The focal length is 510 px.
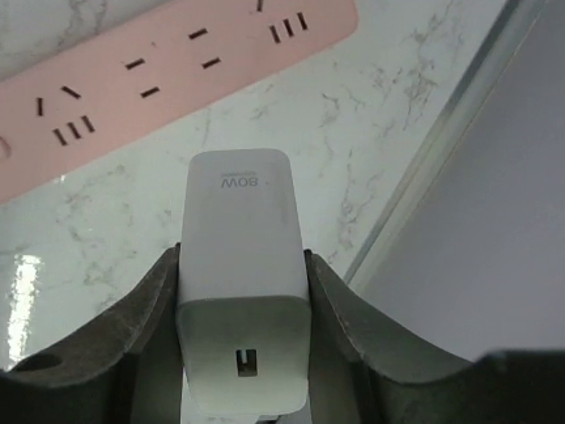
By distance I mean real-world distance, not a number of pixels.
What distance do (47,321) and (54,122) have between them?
0.152 meters

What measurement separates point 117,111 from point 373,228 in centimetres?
19.9

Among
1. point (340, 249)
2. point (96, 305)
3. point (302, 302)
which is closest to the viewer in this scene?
point (302, 302)

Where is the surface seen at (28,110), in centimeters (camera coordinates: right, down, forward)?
(-10.2, -4.1, 19.7)

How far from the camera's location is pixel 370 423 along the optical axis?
2.54 inches

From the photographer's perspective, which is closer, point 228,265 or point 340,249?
point 228,265

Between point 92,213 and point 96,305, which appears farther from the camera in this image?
point 96,305

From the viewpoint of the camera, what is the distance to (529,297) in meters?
0.326

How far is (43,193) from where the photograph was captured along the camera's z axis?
252 millimetres

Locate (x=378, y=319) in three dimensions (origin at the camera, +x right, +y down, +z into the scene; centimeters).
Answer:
(1.8, 2.0, 9.6)

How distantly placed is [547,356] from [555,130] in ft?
1.078

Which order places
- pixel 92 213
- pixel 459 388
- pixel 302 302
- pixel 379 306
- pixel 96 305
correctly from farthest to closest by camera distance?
pixel 379 306
pixel 96 305
pixel 92 213
pixel 302 302
pixel 459 388

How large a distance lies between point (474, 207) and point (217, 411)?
278 millimetres

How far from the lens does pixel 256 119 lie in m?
0.268

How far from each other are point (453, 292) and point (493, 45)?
173mm

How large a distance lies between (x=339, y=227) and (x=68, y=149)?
0.183m

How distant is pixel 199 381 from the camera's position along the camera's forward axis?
0.418 feet

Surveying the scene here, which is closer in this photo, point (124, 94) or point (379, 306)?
point (124, 94)

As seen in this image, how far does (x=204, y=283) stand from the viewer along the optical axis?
0.382ft

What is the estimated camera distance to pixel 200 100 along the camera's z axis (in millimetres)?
213

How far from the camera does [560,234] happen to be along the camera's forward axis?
313 mm

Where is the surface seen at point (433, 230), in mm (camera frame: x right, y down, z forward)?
(109, 13, 378)

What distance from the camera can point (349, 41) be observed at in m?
0.258
